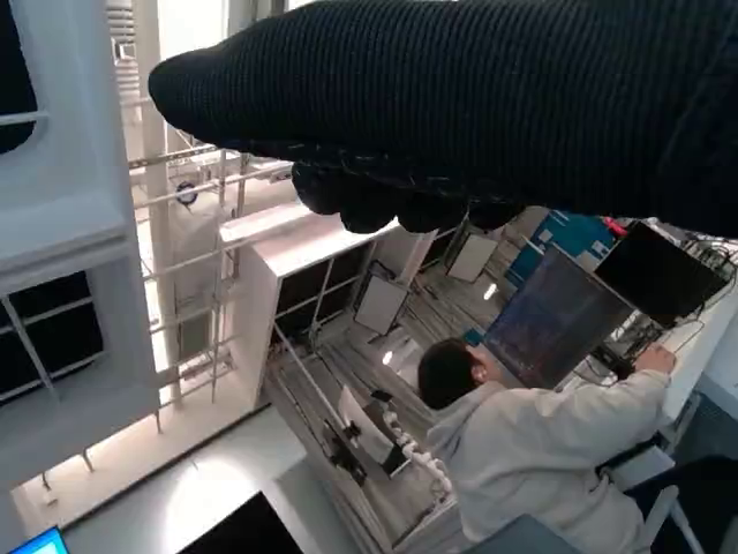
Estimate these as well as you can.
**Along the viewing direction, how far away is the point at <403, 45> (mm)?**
59

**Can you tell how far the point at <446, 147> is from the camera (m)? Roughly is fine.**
0.06

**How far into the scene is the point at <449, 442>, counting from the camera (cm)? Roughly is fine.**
106

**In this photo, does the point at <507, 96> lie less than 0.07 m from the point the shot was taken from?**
Yep

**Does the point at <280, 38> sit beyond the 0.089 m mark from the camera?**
Nope

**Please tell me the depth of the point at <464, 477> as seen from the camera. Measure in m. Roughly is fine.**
1.03

